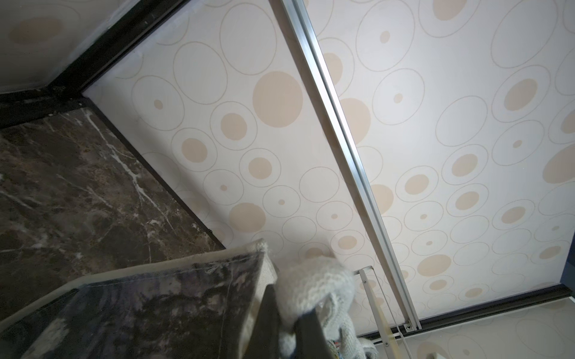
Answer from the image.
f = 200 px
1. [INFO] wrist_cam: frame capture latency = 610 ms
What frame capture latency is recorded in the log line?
The recorded frame capture latency is 610 ms.
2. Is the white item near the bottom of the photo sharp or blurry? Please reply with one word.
Blurry
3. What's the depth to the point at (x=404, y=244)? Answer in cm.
62.7 cm
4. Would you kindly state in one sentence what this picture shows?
The picture shows a tilted close view of a white textured, cloth-like item near dark gripper tips, with circle-patterned pale surfaces and dark marbled surfaces around it.
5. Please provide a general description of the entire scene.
The view is strongly tilted and shows pale surfaces decorated with beige circles and thin ring outlines, crossed by a long metallic strip. Dark brown, marble-patterned surfaces occupy the left and lower left. Near the bottom centre, a white textured item that resembles cloth appears by the dark tips of what seems to be a gripper.
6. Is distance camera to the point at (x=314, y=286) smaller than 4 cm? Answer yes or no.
no
